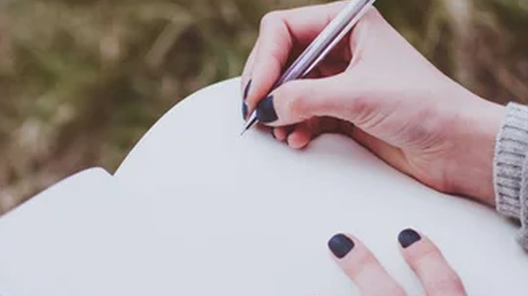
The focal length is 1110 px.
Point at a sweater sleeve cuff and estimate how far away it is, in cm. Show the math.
Position in the image: (512, 156)
Endpoints: (504, 214), (519, 105)
Apparent span = √((519 − 504)² + (214 − 105)²) = 110 px
True span ≈ 7.0 cm
Depth = focal length × true span ÷ apparent span = 1110 × 7.0 ÷ 110 = 70.6 cm
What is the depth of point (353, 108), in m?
0.726
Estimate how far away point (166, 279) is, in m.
0.690
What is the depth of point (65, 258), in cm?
68.5
